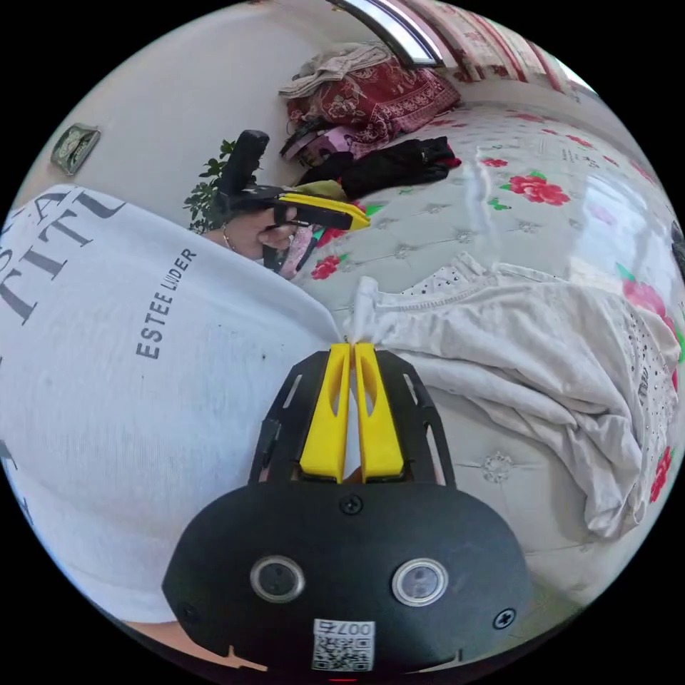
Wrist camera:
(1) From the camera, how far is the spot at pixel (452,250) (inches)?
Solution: 10.8
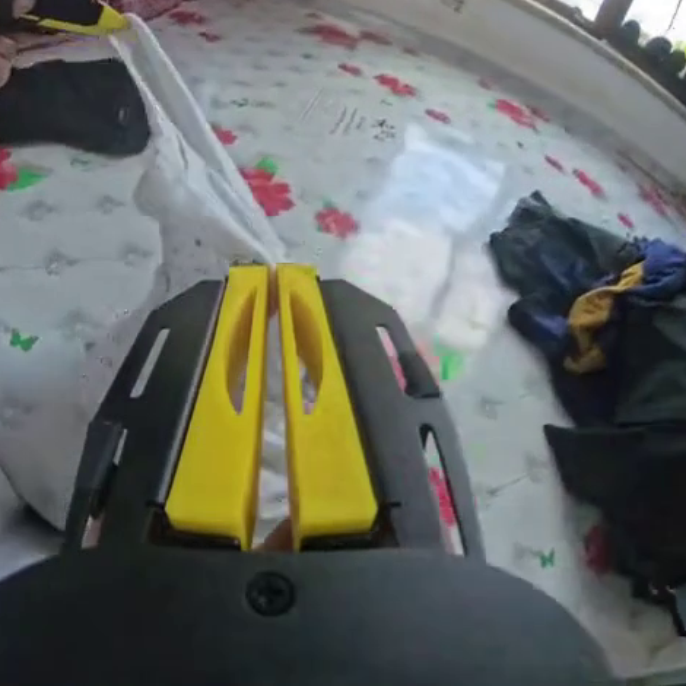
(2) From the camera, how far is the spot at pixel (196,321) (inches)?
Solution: 3.6
